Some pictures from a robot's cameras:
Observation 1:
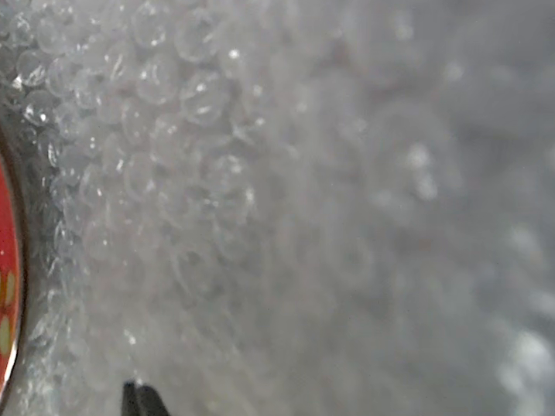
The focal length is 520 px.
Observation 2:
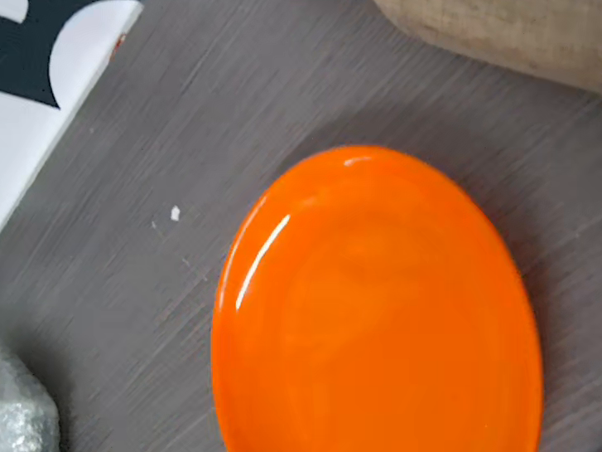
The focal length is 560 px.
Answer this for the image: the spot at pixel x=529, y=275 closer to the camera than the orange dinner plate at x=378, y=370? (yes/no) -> yes
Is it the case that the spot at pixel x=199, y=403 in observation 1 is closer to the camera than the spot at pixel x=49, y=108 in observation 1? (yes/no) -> no
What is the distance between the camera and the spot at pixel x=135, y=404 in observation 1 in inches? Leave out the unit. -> 3.7
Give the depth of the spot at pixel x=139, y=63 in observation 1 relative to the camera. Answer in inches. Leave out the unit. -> 4.9
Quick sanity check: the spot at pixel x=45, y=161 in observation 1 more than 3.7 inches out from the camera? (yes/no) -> yes
